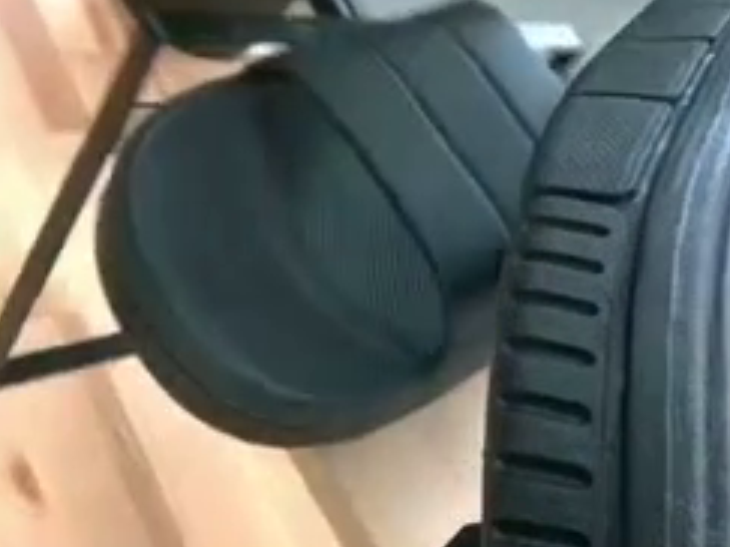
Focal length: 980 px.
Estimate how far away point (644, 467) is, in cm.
7.8
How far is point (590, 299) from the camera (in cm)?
8.2
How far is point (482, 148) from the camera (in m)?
0.268
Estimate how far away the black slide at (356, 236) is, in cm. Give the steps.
Actual size: about 10.1 cm
Opposite edges: (271, 59), (433, 398)
Apparent size = sqrt((433 - 271)^2 + (398 - 59)^2) = 376 px
Depth = focal length * actual size / apparent size = 980 * 10.1 / 376 = 26.3 cm
